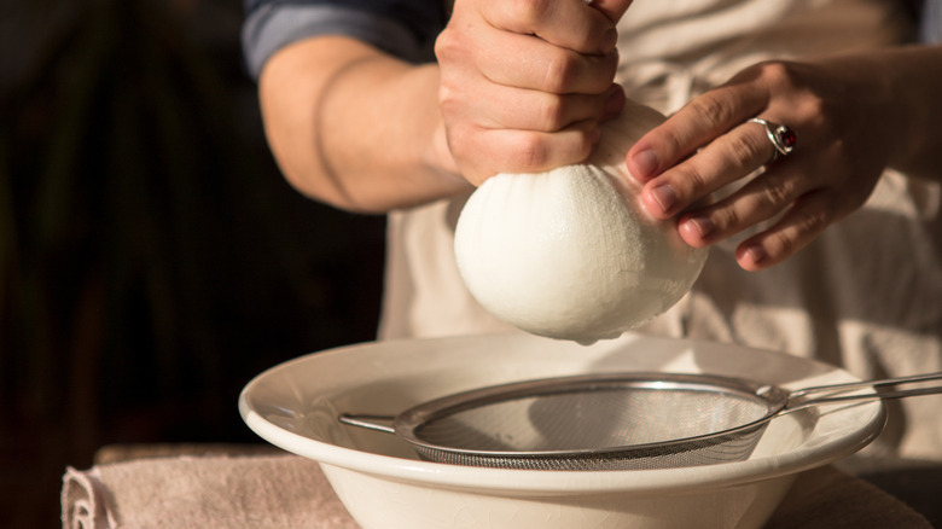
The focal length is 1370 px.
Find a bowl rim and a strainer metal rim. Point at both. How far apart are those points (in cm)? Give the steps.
Bowl rim: pixel (567, 478), depth ≈ 61.6 cm
Strainer metal rim: pixel (591, 383), depth ≈ 83.6 cm
Offset in the image plane ≈ 3.8 cm
Depth offset = 83.6 - 61.6 = 22.0 cm
Total distance = sqrt(offset in the image plane^2 + depth offset^2) = sqrt(3.8^2 + 22.0^2) = 22.3 cm
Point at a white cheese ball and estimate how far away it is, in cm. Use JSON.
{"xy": [575, 245], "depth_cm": 69.1}
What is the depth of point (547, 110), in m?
0.705
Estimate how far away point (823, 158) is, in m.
0.786
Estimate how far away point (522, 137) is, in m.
0.712
